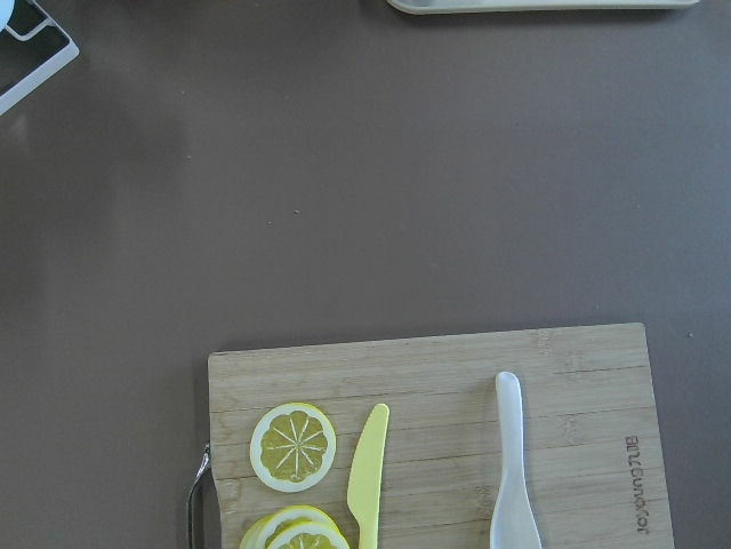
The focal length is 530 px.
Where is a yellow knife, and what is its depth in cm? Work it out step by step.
Position in the image: (363, 485)
Endpoints: (351, 474), (381, 477)
Span in pixels = sqrt((381 - 351)**2 + (477 - 474)**2) = 30 px
Real span ~ 2.0 cm
Depth = focal length * real span / span in pixels = 530 * 2.0 / 30 = 35.3 cm
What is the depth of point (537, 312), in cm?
41.8
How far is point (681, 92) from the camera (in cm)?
46.6
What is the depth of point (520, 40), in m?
0.453
